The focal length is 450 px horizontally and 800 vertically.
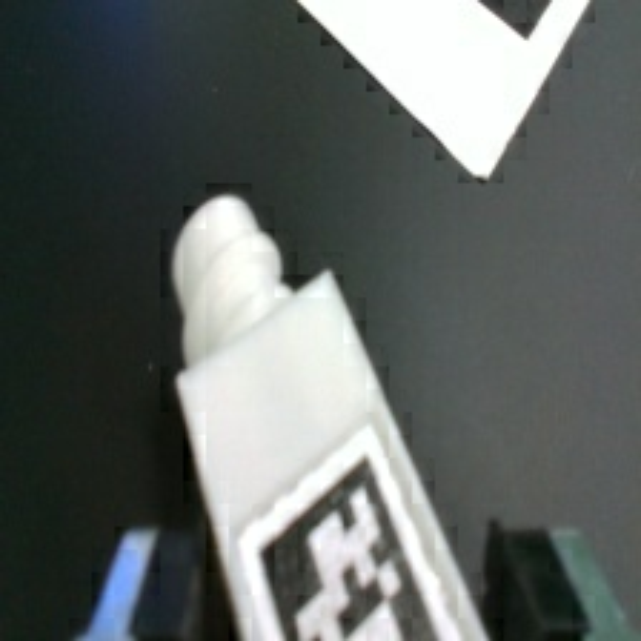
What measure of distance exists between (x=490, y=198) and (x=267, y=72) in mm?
79

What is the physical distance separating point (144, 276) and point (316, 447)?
0.236ft

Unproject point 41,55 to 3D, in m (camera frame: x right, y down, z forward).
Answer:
(-0.098, -0.051, 0.157)

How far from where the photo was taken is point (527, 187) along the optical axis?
144 millimetres

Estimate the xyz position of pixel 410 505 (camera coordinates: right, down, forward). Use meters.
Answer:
(0.013, 0.017, 0.071)

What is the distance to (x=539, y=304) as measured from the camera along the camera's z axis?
0.127m

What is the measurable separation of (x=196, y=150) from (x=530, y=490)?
4.32 inches

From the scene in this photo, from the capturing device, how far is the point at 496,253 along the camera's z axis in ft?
0.437

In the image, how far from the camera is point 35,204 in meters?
0.132

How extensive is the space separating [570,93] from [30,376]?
6.95 inches

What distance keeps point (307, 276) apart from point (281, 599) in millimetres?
68

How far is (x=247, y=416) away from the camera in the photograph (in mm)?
76

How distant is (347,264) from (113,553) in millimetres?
71

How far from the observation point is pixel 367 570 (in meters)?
0.067

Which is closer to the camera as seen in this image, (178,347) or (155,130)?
(178,347)

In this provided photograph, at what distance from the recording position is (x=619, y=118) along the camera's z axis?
0.158 metres

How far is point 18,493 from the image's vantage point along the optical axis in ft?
0.333

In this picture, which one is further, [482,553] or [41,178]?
[41,178]

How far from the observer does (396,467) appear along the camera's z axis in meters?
0.073

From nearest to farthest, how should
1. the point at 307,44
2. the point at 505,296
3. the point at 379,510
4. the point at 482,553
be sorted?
the point at 379,510 < the point at 482,553 < the point at 505,296 < the point at 307,44

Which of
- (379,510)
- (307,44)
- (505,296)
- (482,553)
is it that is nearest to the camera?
(379,510)

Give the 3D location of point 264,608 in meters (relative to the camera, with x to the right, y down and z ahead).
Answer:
(-0.009, 0.024, 0.065)

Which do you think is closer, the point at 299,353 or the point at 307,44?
the point at 299,353
